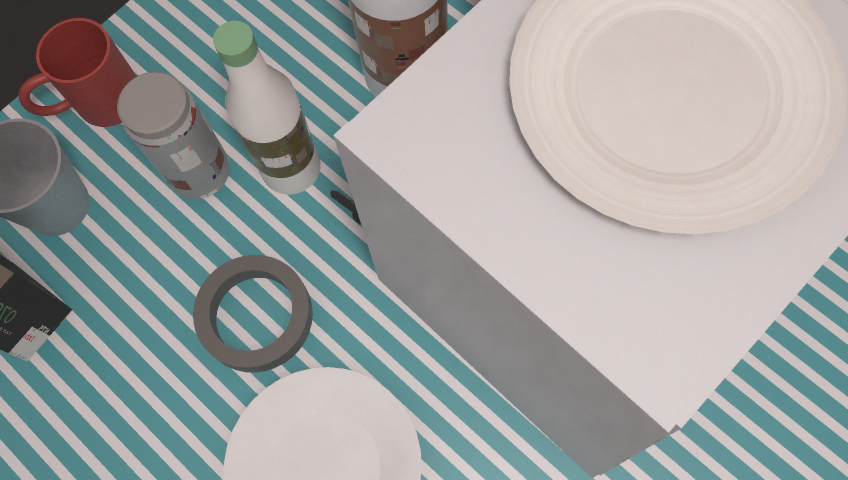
(1) How distant is the bottle at (266,113) from the plate at (679,106) in cm?
Solution: Straight line: 34 cm.
(2) What distance separates the bottle at (266,113) from the camera in cm?
Solution: 72 cm, roughly.
(3) So how far away from us is the jar at (173,134) in this picture in cm?
Solution: Close to 74 cm.
(4) Looking at this photo, what's the depth of the plate at (679,106) in cm?
Solution: Depth: 53 cm.
(5) What's the camera depth reading for the point at (339,408) in cm?
Solution: It's about 78 cm away.
(6) How far into the scene is the point at (826,469), counting from the camera in cm?
Solution: Somewhere near 75 cm.
(7) Which of the point at (449,429) and the point at (0,103) is the camera farther from?
Solution: Probably the point at (0,103).
